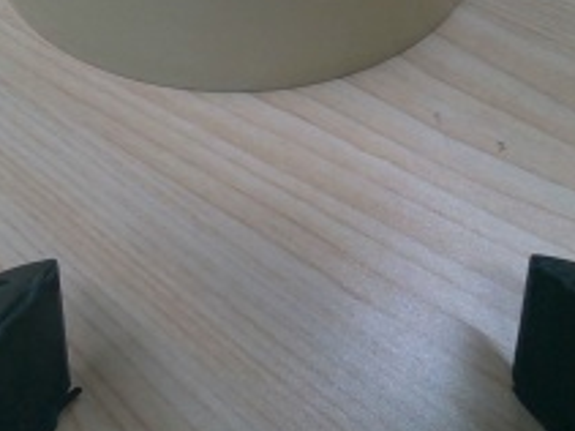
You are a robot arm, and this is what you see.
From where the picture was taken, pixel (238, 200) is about 12 centimeters away.
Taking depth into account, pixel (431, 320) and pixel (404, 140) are 4 centimeters apart.
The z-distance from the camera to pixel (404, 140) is 13 centimeters.
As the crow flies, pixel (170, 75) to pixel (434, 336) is 8 centimeters.
